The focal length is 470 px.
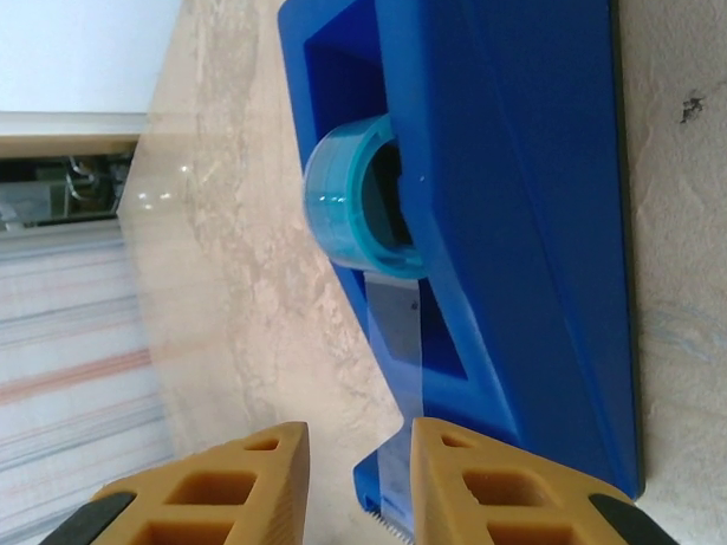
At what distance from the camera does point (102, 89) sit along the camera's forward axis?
0.545 meters

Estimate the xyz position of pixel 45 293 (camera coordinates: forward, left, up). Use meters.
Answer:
(0.808, 0.560, -0.037)

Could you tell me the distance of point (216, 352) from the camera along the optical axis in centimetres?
47.6

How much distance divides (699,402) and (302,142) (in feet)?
0.406

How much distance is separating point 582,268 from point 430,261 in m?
0.040

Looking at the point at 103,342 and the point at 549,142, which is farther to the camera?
the point at 103,342

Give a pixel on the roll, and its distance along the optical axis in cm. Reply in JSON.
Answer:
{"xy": [350, 205], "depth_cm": 9.3}

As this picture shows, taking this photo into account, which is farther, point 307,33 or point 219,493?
point 307,33

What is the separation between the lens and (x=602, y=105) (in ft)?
0.368

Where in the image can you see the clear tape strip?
(397, 346)

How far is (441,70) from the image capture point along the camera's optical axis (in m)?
0.085

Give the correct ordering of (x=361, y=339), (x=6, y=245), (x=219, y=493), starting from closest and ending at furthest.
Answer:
(x=219, y=493) → (x=361, y=339) → (x=6, y=245)

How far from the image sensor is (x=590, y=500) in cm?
6.2

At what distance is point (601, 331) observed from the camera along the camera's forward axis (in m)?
0.116

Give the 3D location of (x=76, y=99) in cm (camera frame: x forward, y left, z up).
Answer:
(55.1, 34.5, 20.7)

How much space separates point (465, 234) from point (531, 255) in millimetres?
19

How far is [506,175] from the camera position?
9.6cm

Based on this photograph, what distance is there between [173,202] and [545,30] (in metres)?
0.483

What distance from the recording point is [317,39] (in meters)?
0.113
